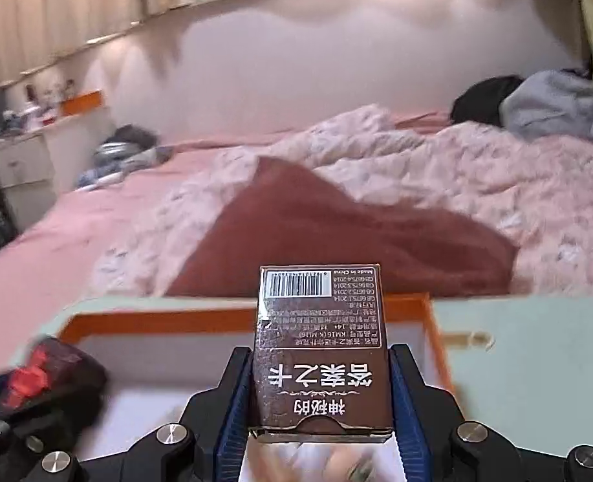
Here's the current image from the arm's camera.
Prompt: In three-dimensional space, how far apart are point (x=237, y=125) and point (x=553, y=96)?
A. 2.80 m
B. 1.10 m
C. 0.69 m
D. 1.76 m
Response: B.

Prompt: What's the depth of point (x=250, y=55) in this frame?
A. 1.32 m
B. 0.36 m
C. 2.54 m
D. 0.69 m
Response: A.

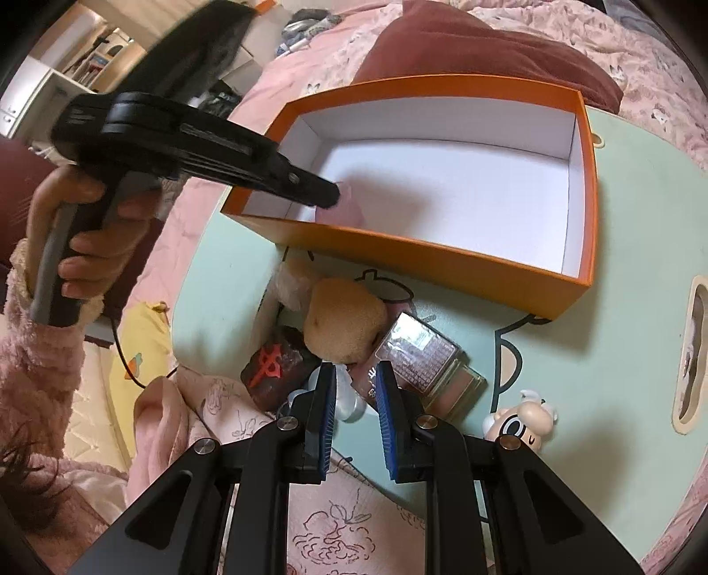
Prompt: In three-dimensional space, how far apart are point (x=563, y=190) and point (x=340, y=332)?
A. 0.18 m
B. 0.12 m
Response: A.

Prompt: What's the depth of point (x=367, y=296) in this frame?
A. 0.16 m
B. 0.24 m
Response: A.

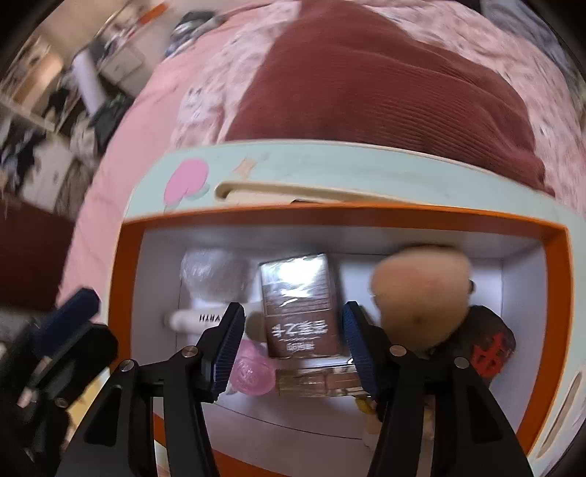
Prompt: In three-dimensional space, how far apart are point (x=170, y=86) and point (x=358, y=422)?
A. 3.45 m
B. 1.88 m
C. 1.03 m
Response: C.

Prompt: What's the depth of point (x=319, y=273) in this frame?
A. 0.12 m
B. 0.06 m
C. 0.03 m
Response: A.

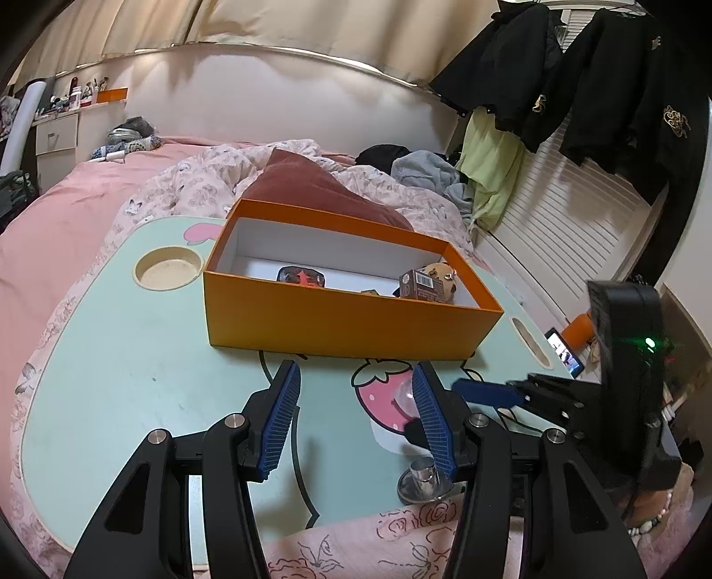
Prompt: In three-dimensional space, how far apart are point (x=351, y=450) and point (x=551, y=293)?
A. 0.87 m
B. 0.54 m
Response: A.

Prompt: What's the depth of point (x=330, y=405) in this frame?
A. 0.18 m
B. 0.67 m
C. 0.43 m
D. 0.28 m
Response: A.

